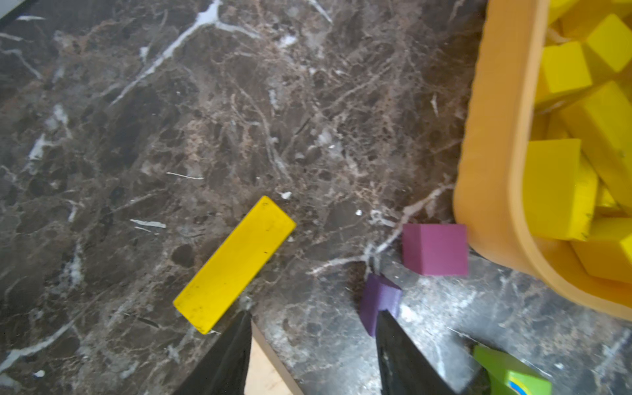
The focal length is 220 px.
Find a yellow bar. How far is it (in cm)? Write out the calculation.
Position in the image: (207, 297)
Edges: (188, 319), (280, 209)
Span in the image = sqrt((280 - 188)^2 + (319 - 209)^2) = 143 px
Actual span: about 9.0 cm
Distance from the camera = focal length * actual span / span in the image = 220 * 9.0 / 143 = 13.8 cm
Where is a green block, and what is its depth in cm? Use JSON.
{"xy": [514, 379], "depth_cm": 13.3}
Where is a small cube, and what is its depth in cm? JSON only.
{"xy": [435, 247], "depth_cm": 13.8}
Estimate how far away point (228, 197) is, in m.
0.167
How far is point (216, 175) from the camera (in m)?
0.168
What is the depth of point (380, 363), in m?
0.090
